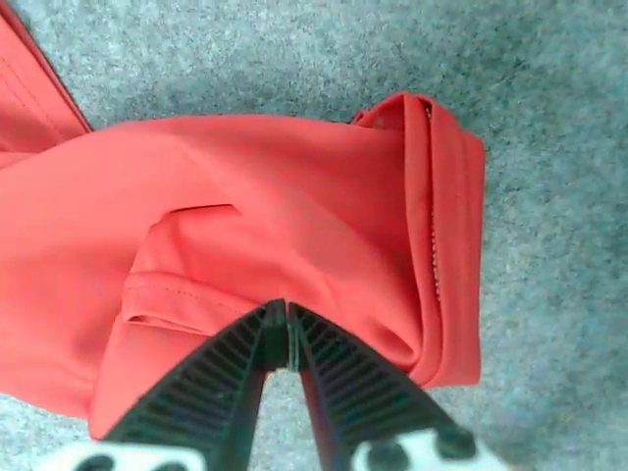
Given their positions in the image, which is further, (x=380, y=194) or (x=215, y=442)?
(x=380, y=194)

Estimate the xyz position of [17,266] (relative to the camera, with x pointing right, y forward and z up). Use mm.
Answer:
(-116, 174, -12)

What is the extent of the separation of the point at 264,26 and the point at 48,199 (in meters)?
0.106

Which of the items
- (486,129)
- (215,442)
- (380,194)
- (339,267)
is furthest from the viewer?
(486,129)

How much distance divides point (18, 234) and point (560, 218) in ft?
0.750

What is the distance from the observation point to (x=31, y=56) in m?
0.179

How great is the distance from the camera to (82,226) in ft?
0.565

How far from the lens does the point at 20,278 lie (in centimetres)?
17.6

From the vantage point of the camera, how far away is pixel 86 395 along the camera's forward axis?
0.618ft

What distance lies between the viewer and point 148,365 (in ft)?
0.560

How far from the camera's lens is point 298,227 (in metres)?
0.147

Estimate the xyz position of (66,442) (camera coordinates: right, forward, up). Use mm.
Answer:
(-140, 252, -117)

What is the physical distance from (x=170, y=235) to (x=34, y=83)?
0.088m

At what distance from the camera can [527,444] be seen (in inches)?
9.80

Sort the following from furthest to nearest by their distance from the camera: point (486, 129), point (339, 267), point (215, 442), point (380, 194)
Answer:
point (486, 129) → point (380, 194) → point (339, 267) → point (215, 442)

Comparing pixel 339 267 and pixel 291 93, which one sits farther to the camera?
pixel 291 93

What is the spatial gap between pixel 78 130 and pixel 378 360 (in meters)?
0.164

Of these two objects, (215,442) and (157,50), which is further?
(157,50)

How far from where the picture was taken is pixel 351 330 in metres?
0.175

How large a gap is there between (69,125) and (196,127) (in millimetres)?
81

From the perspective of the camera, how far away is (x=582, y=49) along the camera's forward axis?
18.1 centimetres

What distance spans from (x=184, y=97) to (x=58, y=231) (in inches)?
2.91

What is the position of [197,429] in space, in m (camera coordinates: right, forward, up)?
(-0.021, 0.082, -0.036)
